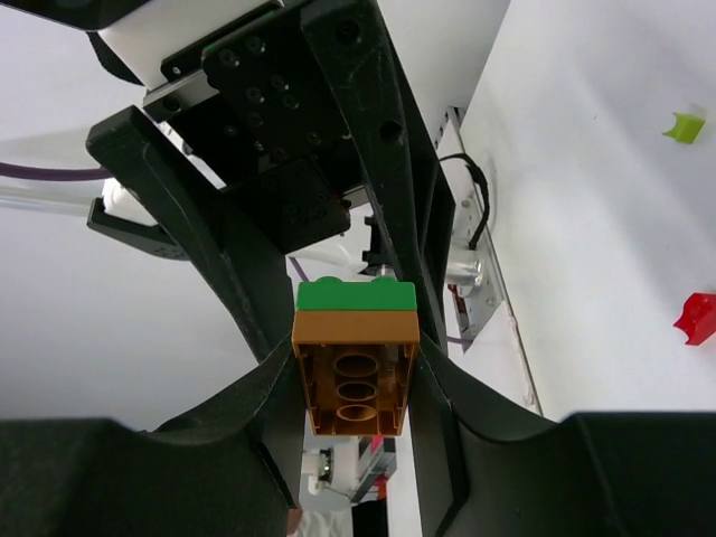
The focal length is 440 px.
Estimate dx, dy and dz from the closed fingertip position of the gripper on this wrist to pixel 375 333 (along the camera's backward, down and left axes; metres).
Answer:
(0.040, -0.007, -0.005)

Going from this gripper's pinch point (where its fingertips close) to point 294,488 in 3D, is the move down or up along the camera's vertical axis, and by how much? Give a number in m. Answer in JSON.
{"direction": "down", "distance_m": 0.029}

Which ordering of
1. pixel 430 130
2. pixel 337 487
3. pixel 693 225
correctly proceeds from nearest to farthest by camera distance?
pixel 693 225, pixel 430 130, pixel 337 487

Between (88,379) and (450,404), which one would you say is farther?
(88,379)

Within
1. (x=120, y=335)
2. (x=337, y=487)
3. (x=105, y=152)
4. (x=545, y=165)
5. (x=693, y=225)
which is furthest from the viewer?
(x=120, y=335)

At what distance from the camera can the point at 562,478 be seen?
0.041 metres

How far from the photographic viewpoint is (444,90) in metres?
0.781

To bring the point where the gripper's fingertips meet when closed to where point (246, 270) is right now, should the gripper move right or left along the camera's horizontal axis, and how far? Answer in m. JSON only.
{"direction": "left", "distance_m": 0.044}

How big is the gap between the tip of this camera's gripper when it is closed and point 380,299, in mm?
38

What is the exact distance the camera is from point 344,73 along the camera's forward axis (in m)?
0.134

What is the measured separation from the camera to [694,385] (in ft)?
0.897

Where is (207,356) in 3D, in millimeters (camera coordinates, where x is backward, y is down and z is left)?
(-1389, 260, 502)

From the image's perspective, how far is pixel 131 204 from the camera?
0.406 meters

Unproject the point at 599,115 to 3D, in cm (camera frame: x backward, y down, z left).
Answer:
(-39.2, -14.2, -20.9)

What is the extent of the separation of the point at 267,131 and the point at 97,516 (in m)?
0.153

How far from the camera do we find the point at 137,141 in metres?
0.147

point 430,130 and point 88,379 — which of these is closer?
point 430,130

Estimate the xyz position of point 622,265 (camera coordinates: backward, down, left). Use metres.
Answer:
(-0.345, -0.007, -0.202)

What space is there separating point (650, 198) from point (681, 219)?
0.034m

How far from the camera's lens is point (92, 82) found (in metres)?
0.730

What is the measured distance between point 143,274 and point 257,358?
1052 millimetres

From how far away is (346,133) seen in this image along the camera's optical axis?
0.565ft

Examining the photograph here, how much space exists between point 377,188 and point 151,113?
0.293 feet

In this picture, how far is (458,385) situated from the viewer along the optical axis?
9.3 centimetres

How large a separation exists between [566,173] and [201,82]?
0.378 m

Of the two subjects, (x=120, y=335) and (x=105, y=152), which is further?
(x=120, y=335)

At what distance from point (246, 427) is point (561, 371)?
15.63 inches
